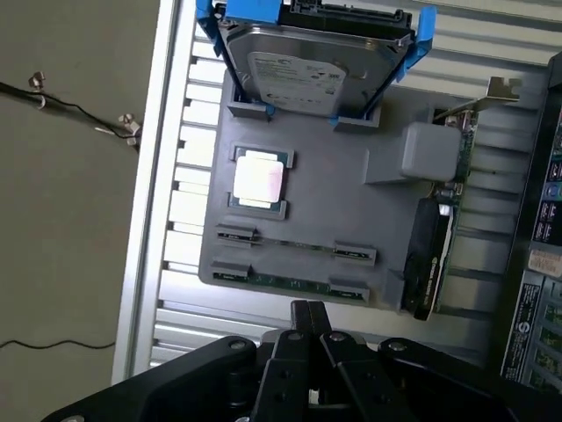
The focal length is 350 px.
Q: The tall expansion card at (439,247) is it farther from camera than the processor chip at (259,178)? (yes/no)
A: no
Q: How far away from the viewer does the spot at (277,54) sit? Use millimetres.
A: The spot at (277,54) sits about 199 mm away.
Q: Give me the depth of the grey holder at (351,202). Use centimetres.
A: Roughly 32.4 cm.
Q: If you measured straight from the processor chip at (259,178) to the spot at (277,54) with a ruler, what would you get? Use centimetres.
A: 12.9 cm
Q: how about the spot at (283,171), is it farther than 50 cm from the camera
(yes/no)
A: no
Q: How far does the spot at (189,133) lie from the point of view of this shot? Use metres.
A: 0.334 m from the camera.
